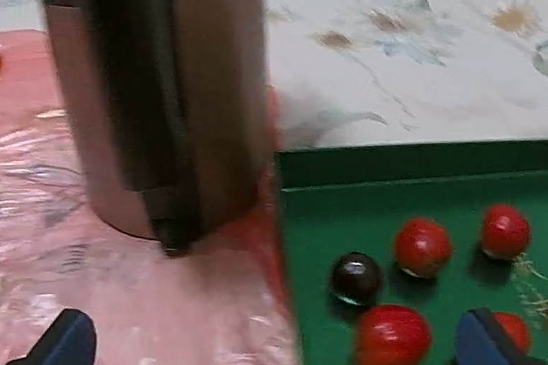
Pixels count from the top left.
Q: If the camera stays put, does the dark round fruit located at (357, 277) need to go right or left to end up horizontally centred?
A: left
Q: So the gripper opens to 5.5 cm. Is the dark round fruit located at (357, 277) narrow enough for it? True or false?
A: true
